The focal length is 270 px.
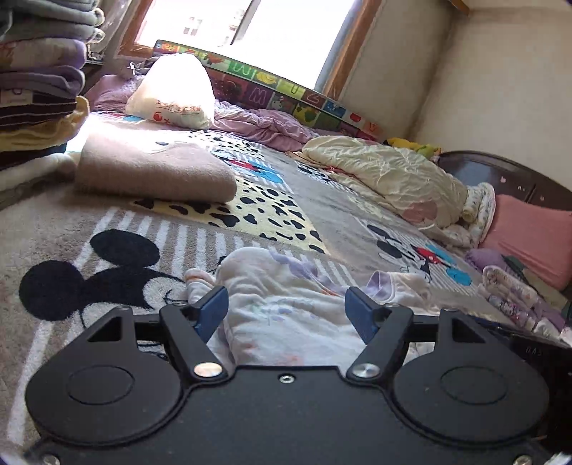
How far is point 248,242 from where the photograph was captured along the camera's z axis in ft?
1.147

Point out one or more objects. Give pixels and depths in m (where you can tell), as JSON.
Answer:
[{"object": "folded beige blanket", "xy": [154, 172], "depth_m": 0.328}, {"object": "cream quilt", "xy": [390, 175], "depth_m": 1.023}, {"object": "pink pillow", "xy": [529, 236]}, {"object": "white plastic bag", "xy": [175, 93], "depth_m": 0.912}, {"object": "cartoon-mouse blanket", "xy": [118, 250], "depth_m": 0.223}]

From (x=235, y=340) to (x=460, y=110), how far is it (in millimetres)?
2089

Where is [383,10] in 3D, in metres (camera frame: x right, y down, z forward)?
(0.731, -1.667, 1.408)

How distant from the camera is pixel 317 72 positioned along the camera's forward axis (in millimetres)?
1690

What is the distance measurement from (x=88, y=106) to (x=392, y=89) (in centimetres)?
206.5

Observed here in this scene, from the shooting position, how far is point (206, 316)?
10.2cm

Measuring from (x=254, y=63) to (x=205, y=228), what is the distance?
5.489 feet

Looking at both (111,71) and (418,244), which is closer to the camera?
(418,244)

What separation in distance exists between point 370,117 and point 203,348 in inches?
82.16

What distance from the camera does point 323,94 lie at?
5.725 ft

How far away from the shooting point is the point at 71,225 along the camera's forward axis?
21.6 centimetres

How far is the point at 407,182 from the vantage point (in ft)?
3.278

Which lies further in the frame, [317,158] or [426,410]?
[317,158]

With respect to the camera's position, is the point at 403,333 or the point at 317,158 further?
the point at 317,158

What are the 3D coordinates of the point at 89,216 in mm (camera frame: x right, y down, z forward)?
(-226, -15, 244)

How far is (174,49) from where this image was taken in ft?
4.145

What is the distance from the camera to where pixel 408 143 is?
1.720 metres
